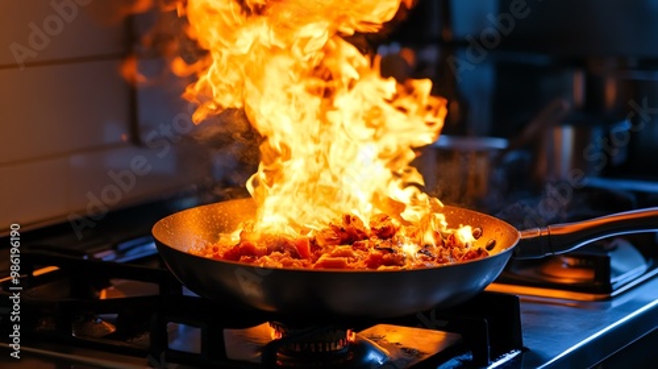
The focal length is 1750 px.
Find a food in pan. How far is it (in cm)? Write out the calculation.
Location: (350, 247)
Edge pixels: (192, 252), (484, 249)
Size in the image = √((484 - 192)² + (252 - 249)²) = 292 px
Physical size ≈ 23.2 cm
Depth = focal length · physical size / size in the image = 1750 · 23.2 / 292 = 139.0 cm
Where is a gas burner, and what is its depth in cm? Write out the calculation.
Location: (312, 339)
Edge pixels: (273, 335), (353, 340)
Size in the image = √((353 - 273)² + (340 - 335)²) = 80 px
Physical size ≈ 6.2 cm
Depth = focal length · physical size / size in the image = 1750 · 6.2 / 80 = 135.6 cm
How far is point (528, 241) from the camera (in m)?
1.416
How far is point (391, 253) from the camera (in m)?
1.357
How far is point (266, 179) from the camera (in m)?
1.569
